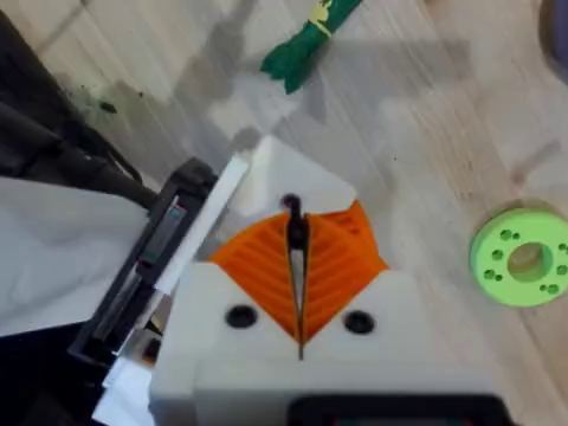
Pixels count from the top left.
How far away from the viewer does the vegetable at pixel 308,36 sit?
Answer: Estimated at 323 mm.
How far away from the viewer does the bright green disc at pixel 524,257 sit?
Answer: Estimated at 386 mm.
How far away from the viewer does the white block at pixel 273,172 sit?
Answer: Estimated at 198 mm.
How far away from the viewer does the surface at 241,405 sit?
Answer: Estimated at 98 mm.
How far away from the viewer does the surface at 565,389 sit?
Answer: Estimated at 429 mm.
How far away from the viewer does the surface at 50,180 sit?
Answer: Estimated at 195 mm.
